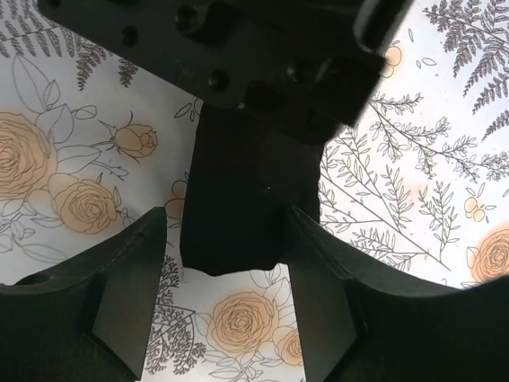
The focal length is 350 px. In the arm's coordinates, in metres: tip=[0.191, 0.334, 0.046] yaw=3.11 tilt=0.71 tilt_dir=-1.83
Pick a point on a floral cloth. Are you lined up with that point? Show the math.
Floral cloth: pixel (65, 141)
Going straight down, the gripper lands at: (223, 213)
Offset right in the image ≈ -0.068 m
Offset up in the image ≈ 0.031 m
Image right, in the arm's axes = (cos(yaw), sin(yaw)) = (cos(3.11), sin(3.11)) = (-1.000, 0.032)
Image up, in the arm's axes = (-sin(yaw), cos(yaw)) = (-0.032, -1.000)
Move = offset right × image right + offset up × image up = -0.068 × (-1.000, 0.032) + 0.031 × (-0.032, -1.000) = (0.067, -0.033) m
New position = tip + move = (0.191, 0.334) + (0.067, -0.033) = (0.258, 0.301) m
Length of the move = √(0.067² + (-0.033)²) = 0.075 m
Lined up (within 0.02 m)? 0.075 ≥ 0.02, so no
